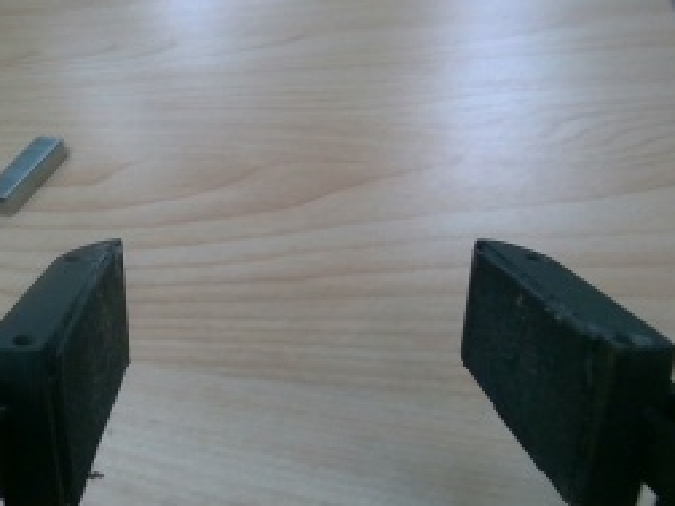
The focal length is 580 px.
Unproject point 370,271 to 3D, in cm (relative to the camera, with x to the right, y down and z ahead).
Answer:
(0.9, 0.5, 16.6)

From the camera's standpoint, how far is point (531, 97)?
217 millimetres

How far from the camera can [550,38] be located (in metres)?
0.24

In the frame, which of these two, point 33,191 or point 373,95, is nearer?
point 33,191

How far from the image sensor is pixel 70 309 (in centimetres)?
7.1

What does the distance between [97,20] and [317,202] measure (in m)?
0.21

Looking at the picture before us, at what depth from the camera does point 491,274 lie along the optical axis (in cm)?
9.4

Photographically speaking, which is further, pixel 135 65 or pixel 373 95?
pixel 135 65

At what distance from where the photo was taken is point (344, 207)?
186 mm

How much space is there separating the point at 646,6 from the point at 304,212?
173 millimetres

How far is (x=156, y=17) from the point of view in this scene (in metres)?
0.31

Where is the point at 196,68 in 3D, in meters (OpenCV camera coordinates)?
(-0.065, -0.085, 0.260)

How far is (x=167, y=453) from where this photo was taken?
131 millimetres

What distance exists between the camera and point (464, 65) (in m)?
0.24

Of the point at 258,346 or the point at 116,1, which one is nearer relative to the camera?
the point at 258,346

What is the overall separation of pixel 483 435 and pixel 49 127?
0.691 ft

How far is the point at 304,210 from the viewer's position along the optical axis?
0.19 m

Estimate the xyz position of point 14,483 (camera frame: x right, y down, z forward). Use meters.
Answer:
(-0.038, 0.028, 0.065)

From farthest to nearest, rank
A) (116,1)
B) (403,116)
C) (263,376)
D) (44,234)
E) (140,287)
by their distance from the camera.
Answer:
(116,1) → (403,116) → (44,234) → (140,287) → (263,376)

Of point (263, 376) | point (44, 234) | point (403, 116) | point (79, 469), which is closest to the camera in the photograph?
point (79, 469)

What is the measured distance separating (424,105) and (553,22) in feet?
0.25

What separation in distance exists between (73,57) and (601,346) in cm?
29.2

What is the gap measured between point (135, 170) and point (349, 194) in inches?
3.24
